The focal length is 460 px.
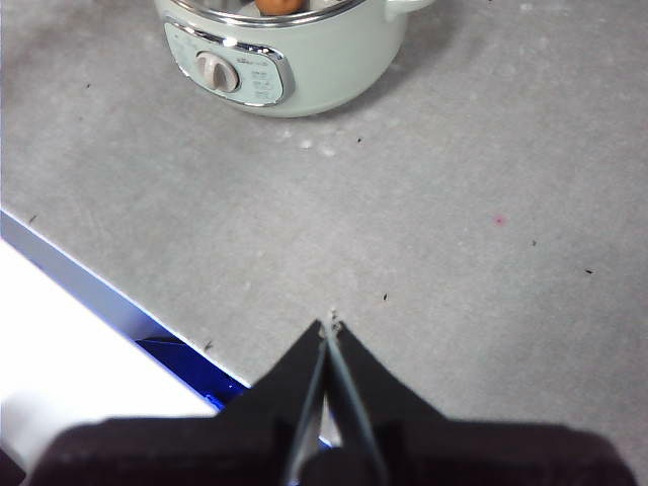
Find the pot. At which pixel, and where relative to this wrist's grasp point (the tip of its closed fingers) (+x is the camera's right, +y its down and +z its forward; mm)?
[294,52], offset (-31, -181, 241)

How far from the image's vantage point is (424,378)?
0.387 m

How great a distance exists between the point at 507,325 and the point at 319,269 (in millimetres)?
173

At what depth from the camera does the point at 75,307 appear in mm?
414

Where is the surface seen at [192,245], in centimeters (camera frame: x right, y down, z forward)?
(-13.2, 0.4, 43.2)

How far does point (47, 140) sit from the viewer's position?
473mm

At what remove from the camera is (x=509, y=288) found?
41.0 centimetres

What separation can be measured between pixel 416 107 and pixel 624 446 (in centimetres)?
35.6

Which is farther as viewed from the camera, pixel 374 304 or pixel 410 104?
pixel 410 104

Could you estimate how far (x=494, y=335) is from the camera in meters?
0.397

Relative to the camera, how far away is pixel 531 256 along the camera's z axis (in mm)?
420

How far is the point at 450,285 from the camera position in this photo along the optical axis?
41.3 centimetres

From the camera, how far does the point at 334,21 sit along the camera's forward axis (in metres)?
0.360

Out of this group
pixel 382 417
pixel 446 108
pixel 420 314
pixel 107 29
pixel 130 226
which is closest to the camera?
pixel 382 417

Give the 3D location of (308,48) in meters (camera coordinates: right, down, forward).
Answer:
(-0.019, -0.158, 0.373)

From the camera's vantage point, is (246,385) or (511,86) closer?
(246,385)

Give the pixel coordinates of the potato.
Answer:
(279, 5)

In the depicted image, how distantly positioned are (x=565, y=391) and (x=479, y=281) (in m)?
0.111

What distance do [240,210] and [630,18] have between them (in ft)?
1.576
